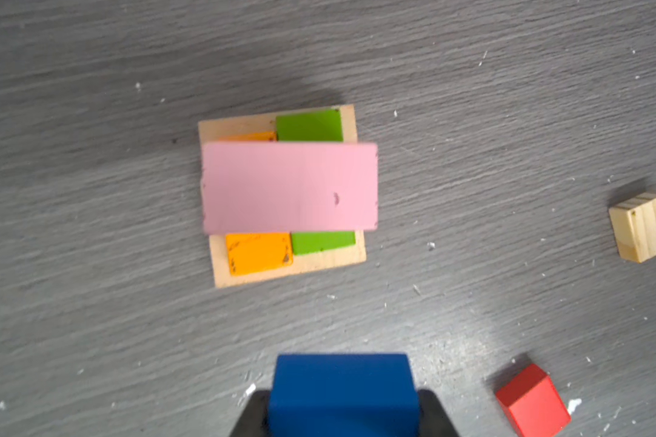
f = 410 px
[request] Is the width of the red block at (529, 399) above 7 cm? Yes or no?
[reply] no
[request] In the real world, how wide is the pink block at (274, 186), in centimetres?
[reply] 2.8 cm
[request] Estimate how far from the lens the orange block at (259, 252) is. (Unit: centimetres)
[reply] 18.1 cm
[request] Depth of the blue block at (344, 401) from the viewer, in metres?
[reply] 0.076 m
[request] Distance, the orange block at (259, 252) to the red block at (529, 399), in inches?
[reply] 6.6 in
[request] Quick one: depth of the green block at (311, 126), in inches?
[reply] 7.2 in
